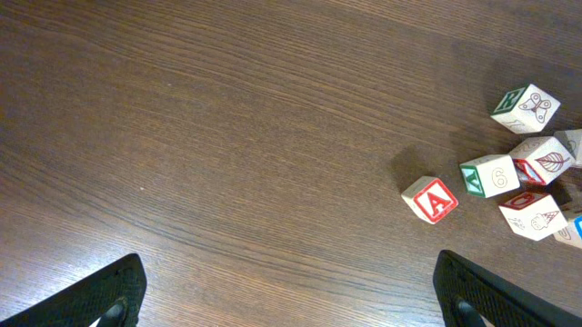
does the gripper need to shift left to line up with the block located at [524, 112]
(Y/N) Answer: N
From the gripper's perspective, how far above or below its aim is the block located at [524, 112], in cm? Answer: Up 0.3 cm
Ignoring left-right and up-down, how far ahead of the fingers along the approach axis is the block located at [524, 112], in cm? Answer: Roughly 17.3 cm
